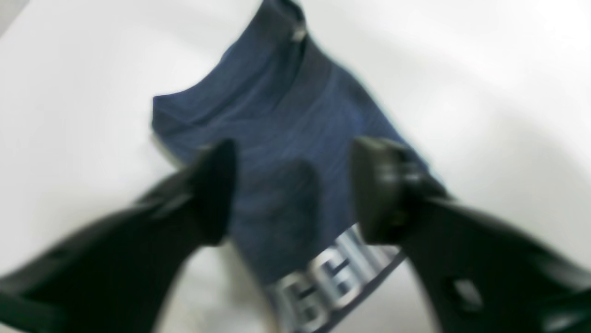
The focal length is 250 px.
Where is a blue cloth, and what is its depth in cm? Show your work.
Position in the image: (278, 98)
Edges: (215, 67), (380, 282)
Size in the image = √((380 − 215)² + (282 − 67)²) = 271 px
Real size ≈ 22.2 cm
Distance = focal length × real size / size in the image = 250 × 22.2 / 271 = 20.5 cm
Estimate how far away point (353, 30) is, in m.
0.229
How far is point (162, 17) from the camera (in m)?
0.247
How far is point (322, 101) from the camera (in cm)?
20.7
